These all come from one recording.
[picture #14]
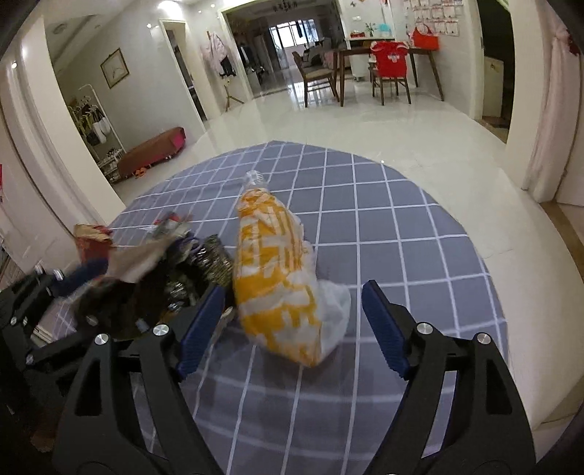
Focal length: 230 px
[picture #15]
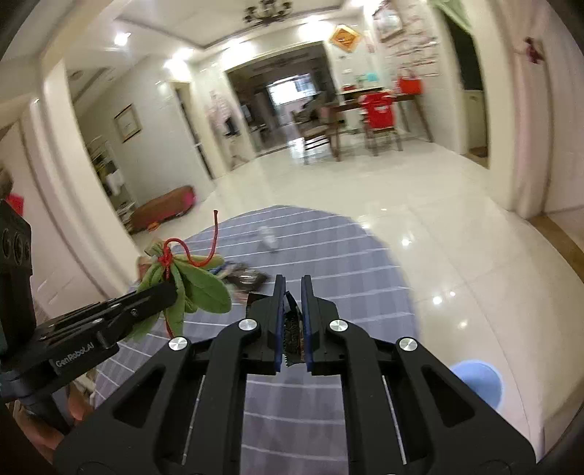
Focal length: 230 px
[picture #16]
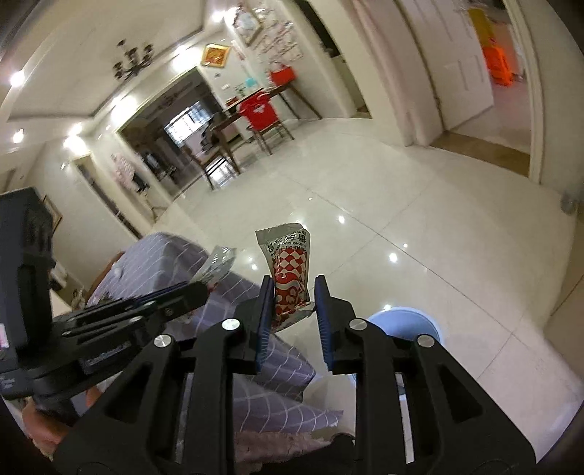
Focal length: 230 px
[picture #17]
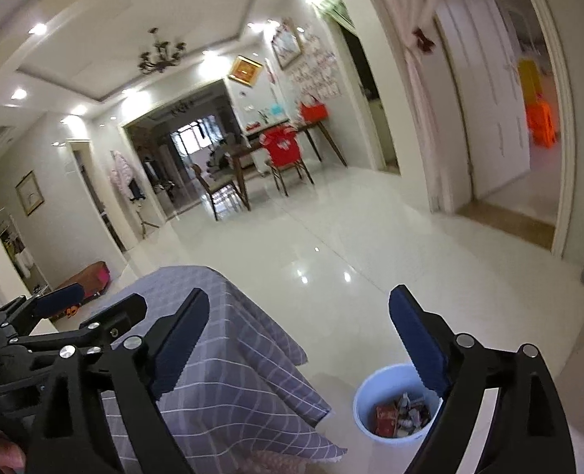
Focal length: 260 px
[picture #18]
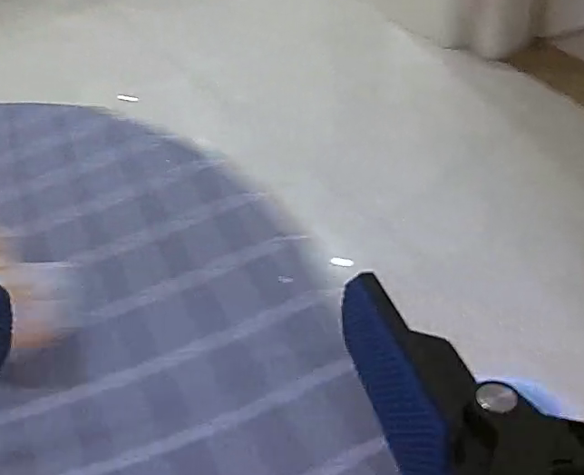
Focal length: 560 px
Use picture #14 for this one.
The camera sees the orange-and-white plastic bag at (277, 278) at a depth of 11 cm.
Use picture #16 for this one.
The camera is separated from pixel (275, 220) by 160 cm.
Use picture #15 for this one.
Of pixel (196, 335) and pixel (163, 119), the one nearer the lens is pixel (196, 335).
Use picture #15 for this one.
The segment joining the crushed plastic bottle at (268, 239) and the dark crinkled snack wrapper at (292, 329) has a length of 30 cm.
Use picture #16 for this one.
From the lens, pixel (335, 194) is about 146 cm away.
